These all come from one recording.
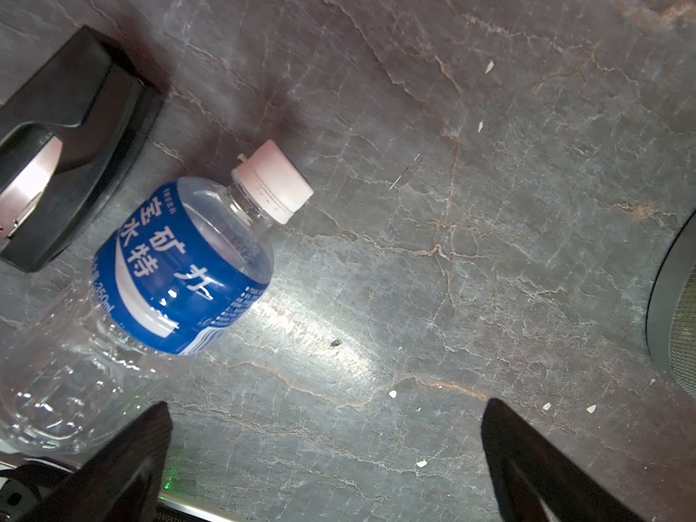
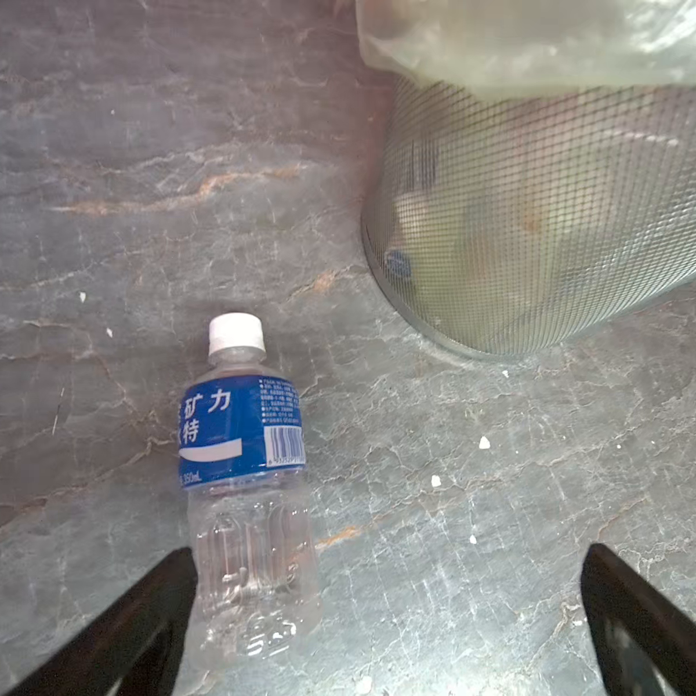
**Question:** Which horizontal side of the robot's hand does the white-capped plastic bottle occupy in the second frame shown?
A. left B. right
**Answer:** A

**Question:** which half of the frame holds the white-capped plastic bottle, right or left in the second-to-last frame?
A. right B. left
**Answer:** B

